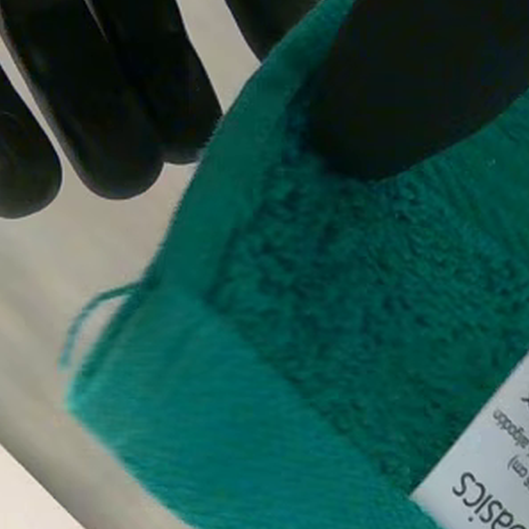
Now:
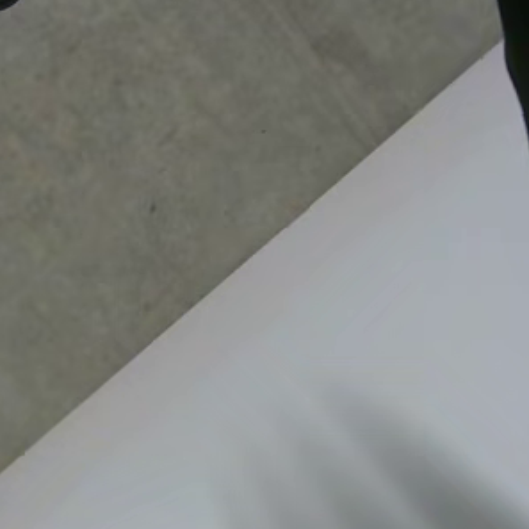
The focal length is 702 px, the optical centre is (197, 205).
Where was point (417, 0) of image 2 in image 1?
out of view
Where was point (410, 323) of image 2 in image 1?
out of view
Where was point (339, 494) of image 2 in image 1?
out of view
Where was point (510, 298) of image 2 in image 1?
out of view
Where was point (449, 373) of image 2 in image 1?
out of view
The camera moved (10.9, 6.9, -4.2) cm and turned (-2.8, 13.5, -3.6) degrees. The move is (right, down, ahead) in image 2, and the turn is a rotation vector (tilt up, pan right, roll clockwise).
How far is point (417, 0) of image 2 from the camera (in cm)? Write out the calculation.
Same point in image 1: out of view, so can't triangulate
Depth ≈ 69.0 cm
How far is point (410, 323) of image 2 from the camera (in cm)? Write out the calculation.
Same point in image 1: out of view, so can't triangulate
Depth ≈ 42.4 cm
